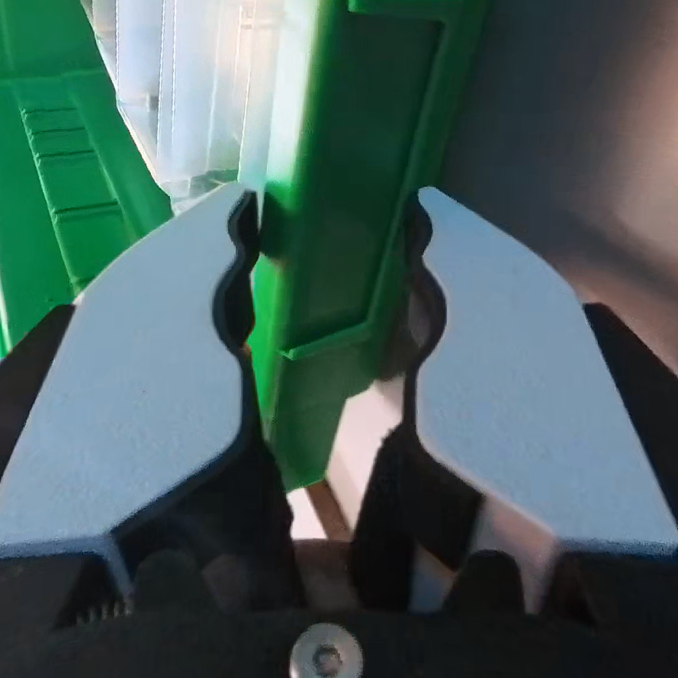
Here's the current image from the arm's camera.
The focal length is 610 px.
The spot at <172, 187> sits 8 inches from the camera.
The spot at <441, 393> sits 3 inches from the camera.
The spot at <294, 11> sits 4 inches from the camera.
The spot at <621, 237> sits 4 inches from the camera.
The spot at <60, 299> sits 9 inches from the camera.
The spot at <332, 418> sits 7 inches from the camera.
